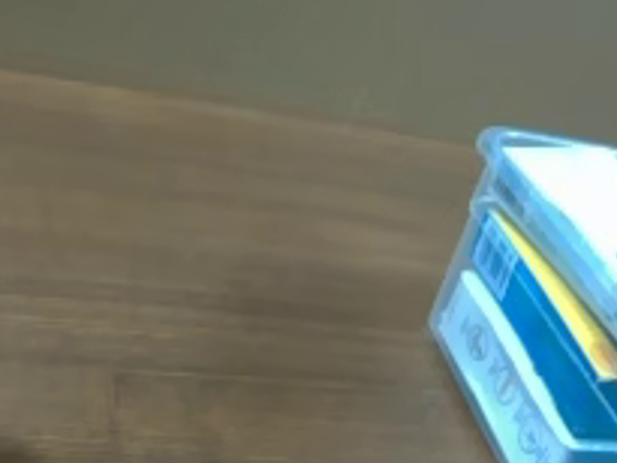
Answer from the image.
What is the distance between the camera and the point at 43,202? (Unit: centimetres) Approx. 47.6 cm
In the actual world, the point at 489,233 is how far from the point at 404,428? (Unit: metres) Approx. 0.094 m
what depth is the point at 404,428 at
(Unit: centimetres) Approx. 41.8 cm
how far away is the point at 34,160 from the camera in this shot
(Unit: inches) Approx. 20.0 in
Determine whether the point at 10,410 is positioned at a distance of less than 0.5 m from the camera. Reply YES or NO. YES
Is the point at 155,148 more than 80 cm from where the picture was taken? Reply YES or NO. NO
